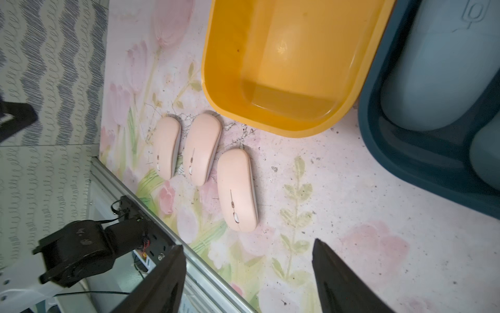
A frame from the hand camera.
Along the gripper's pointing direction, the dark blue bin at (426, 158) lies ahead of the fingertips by 7 centimeters.
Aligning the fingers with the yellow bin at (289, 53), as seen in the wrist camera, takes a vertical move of 9 centimeters up.
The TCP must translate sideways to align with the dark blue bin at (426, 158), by 16 centimeters right.
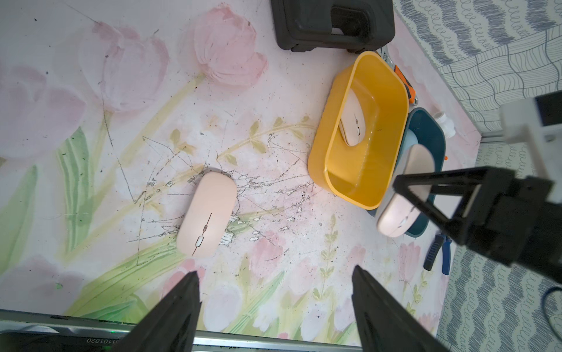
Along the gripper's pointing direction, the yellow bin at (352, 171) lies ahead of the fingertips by 31 centimeters.
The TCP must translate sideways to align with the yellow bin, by 16 centimeters right.
